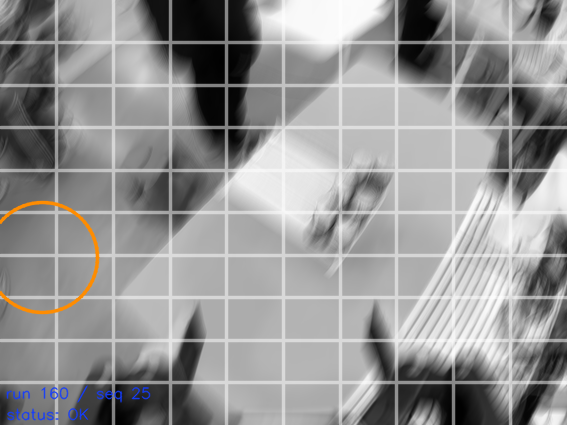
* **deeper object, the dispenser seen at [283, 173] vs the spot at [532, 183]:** The spot at [532, 183]
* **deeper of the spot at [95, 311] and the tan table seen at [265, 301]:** The spot at [95, 311]
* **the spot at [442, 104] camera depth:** 990 mm
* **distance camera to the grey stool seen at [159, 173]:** 1455 mm
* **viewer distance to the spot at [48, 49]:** 2532 mm
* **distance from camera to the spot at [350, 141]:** 921 mm
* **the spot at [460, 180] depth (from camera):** 859 mm
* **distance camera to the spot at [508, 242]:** 870 mm
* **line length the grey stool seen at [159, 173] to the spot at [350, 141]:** 963 mm
